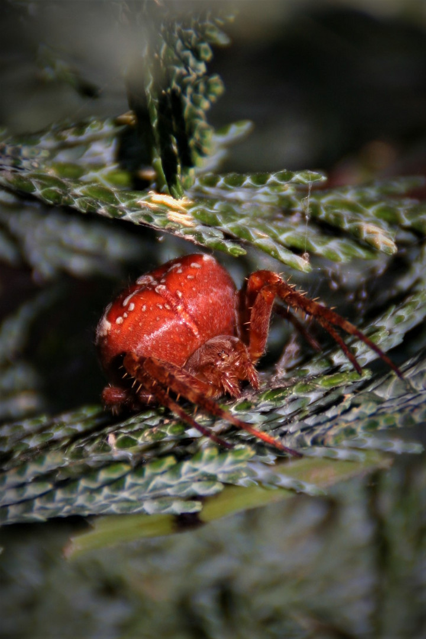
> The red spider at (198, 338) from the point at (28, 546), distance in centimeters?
2.1 centimetres
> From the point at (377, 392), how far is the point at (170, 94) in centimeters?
2.4 centimetres
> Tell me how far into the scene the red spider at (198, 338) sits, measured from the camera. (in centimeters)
4.0 centimetres
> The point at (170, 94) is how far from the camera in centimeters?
3.3 centimetres
